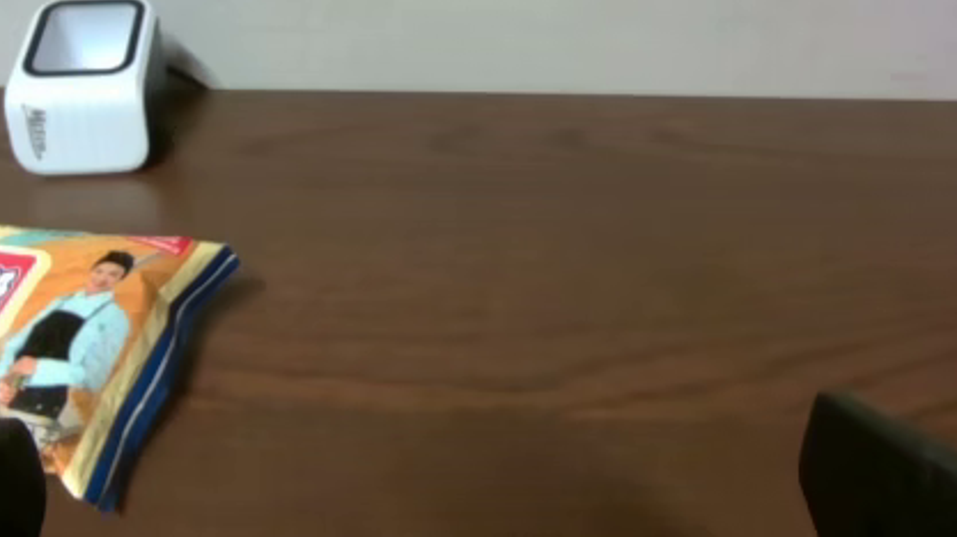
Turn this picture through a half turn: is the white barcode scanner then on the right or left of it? Right
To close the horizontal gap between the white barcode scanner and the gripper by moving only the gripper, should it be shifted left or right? Left
